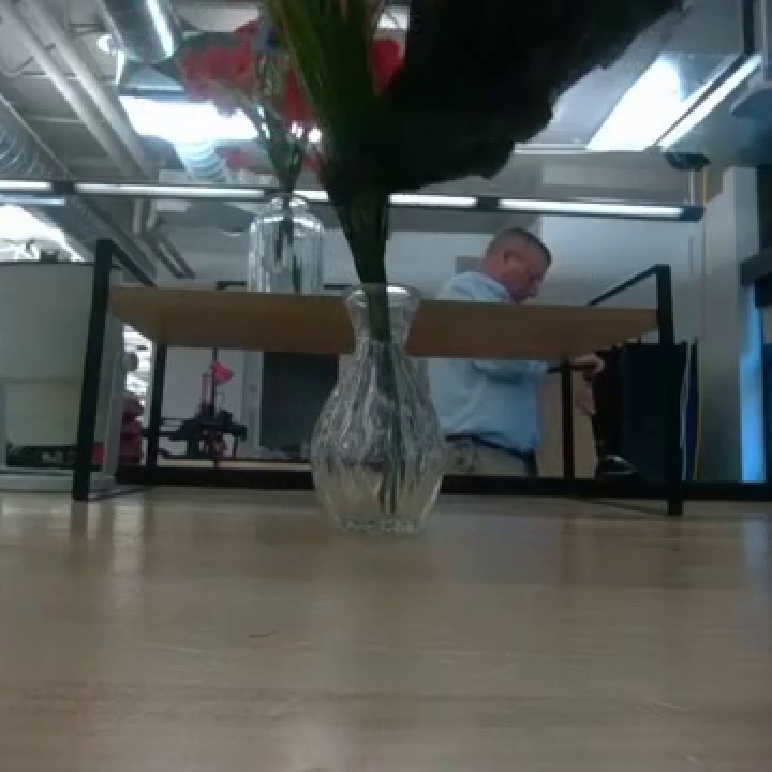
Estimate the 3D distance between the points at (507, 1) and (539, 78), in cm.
3.4
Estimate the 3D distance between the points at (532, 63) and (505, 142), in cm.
14.1
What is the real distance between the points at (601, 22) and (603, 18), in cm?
0.2
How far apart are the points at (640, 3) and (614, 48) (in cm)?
2.1
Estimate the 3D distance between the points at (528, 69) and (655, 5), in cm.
8.9
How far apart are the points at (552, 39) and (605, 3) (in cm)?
8.5
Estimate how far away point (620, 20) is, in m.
0.28
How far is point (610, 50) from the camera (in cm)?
29.5
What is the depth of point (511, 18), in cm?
21.7
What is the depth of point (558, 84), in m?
0.28
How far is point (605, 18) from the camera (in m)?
0.28
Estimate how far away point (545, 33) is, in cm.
21.4
